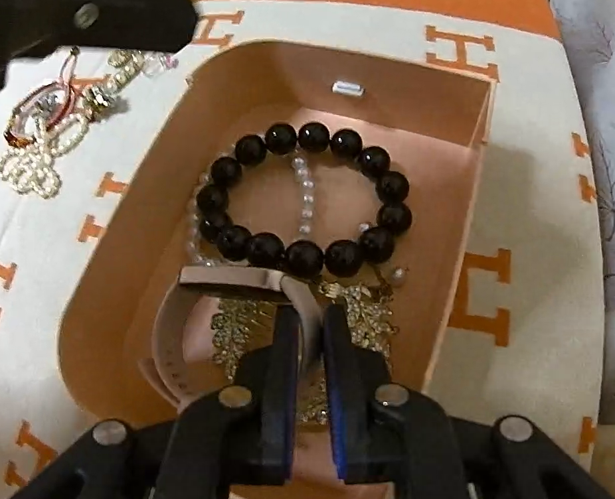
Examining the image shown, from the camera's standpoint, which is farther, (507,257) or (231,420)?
(507,257)

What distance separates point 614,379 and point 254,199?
0.268 m

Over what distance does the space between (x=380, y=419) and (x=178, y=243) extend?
0.447 feet

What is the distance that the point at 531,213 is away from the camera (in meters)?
0.175

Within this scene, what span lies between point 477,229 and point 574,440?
0.110 metres

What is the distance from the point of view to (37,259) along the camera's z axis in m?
0.200

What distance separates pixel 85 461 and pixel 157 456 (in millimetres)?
15

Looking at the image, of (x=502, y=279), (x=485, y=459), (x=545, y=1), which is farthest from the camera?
(x=545, y=1)

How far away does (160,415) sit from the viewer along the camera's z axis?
0.502 ft

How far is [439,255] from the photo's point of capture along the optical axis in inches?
6.72

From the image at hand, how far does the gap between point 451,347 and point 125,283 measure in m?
0.140

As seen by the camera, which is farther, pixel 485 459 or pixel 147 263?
pixel 147 263

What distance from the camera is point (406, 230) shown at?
0.171m

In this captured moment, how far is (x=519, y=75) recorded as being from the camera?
0.678 ft

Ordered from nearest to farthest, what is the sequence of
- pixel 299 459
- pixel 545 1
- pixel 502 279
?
pixel 299 459 → pixel 502 279 → pixel 545 1

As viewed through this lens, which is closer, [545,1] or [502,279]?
[502,279]

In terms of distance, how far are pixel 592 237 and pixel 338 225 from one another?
0.422 ft

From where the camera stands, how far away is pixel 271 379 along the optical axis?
0.090 metres

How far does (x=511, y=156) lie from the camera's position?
18.7 cm

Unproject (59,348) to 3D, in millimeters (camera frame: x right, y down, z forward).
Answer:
(-91, 39, 128)

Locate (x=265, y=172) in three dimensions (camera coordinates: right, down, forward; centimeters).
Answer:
(-2.0, -3.7, 19.4)

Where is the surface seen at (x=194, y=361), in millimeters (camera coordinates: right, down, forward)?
(-48, 48, 165)

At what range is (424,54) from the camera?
22.0cm
